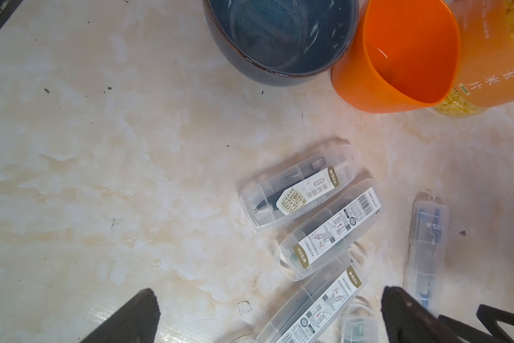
Question: Could you tell me the side and height adjustment to line the gripper up with the orange cup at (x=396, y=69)?
Answer: 6.2 inches right and 2.3 inches up

Question: how much do we translate the arm in the plane at right angles to the fingers to target the blue bowl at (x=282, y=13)
Answer: 0.6 inches right and 4.4 inches up

Question: The orange cup — how far ahead of the fingertips along the approach axis?
Answer: 9.9 inches

Question: Quick check: fingertips to the blue bowl, along the approach axis, how far?
Answer: 9.2 inches

